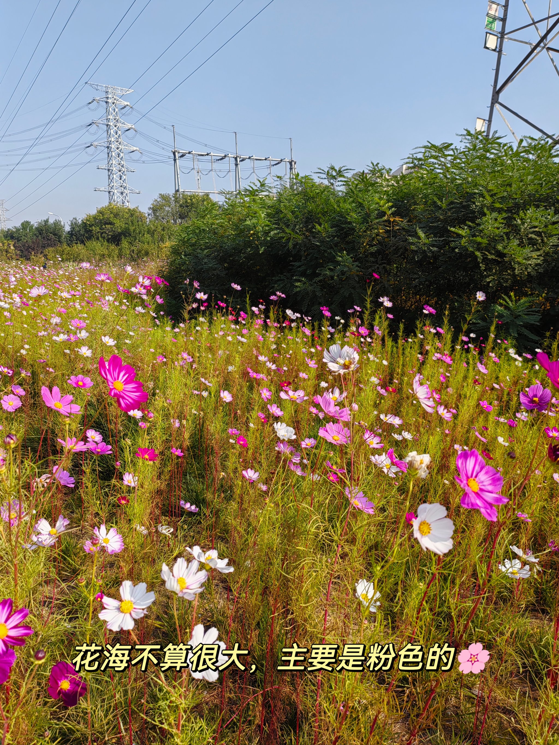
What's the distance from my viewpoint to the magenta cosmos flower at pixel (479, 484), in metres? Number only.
0.501

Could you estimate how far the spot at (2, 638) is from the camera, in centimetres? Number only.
42.6

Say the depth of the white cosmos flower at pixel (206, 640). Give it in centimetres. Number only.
48.0

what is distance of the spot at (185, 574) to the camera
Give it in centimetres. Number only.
50.0

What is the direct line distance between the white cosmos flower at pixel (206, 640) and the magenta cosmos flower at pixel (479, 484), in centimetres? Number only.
32.1

